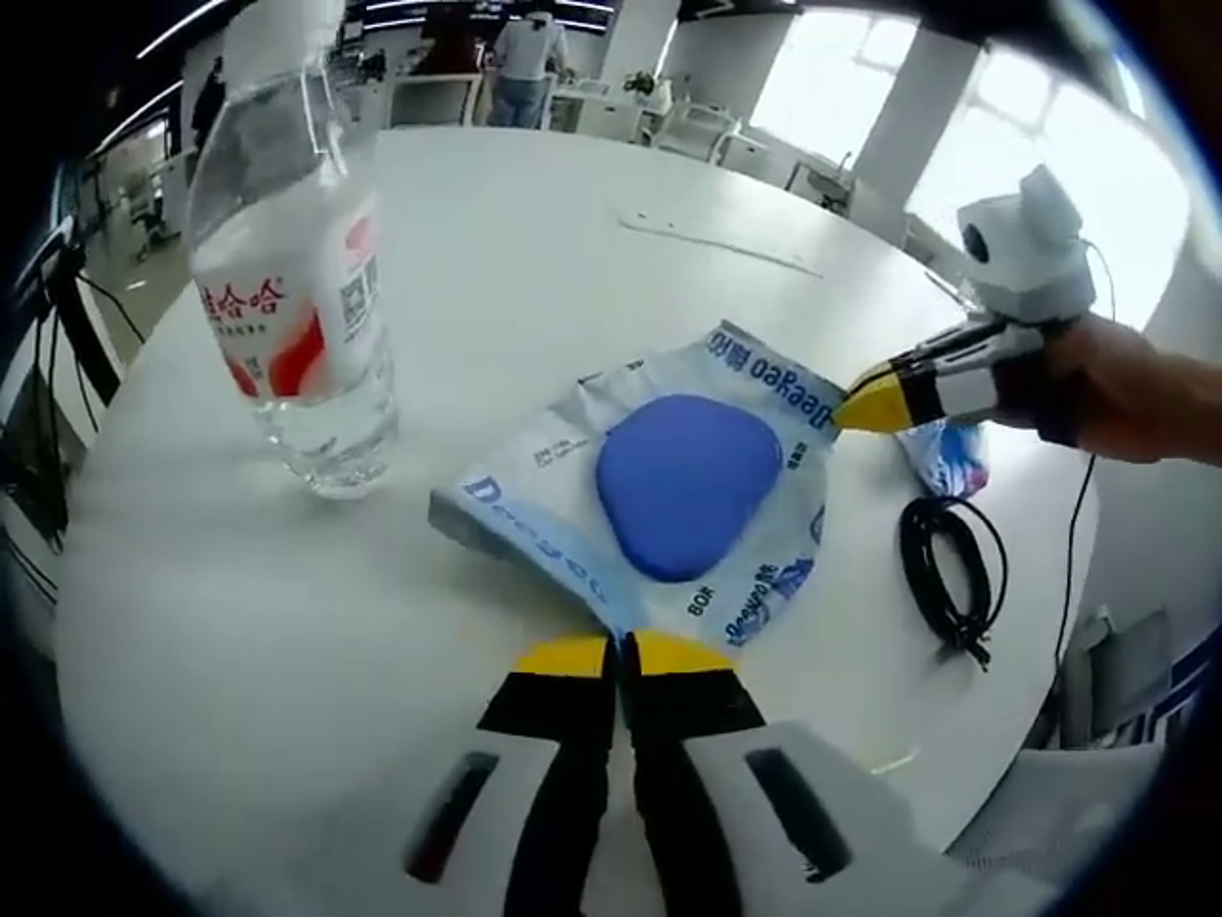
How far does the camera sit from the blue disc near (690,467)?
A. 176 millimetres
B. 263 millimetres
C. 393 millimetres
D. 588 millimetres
A
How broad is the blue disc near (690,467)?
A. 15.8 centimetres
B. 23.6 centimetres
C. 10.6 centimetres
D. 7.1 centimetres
D
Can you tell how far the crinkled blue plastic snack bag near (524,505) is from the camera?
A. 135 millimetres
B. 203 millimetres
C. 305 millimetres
A
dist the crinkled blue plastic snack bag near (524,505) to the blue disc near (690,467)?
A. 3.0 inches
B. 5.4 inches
A
